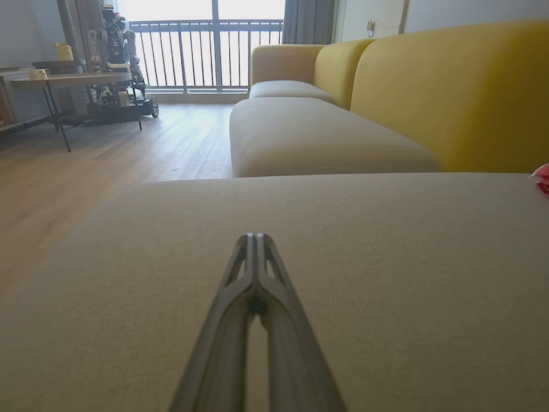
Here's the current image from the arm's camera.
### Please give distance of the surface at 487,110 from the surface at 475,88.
0.071 metres.

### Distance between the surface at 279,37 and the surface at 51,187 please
3.301 metres.

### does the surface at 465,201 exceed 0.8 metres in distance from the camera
No.

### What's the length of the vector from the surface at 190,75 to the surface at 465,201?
4.135 metres.

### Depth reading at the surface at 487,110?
0.729 metres.

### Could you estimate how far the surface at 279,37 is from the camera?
3.641 metres.

